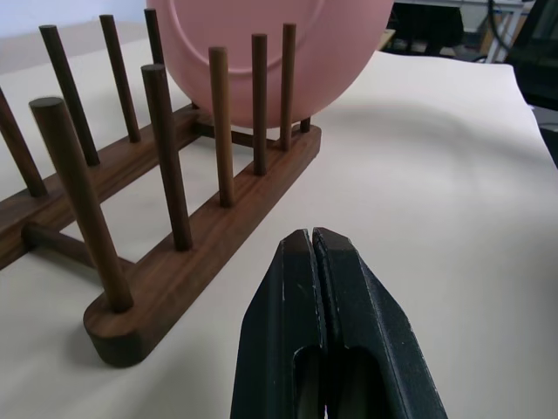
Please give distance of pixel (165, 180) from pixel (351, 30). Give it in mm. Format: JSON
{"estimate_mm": 153}
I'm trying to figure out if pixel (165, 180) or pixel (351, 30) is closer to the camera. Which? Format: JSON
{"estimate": "pixel (165, 180)"}
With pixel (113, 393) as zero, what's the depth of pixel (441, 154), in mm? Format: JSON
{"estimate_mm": 161}
